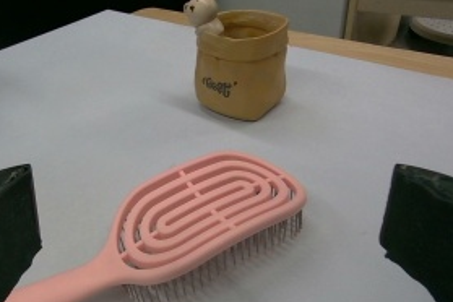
width of the small bear pot: 7 centimetres.
straight-line distance the brush handle at (41, 301) to the small bear pot at (241, 78): 21 centimetres.
closer to camera (the hairbrush vs the small bear pot): The hairbrush.
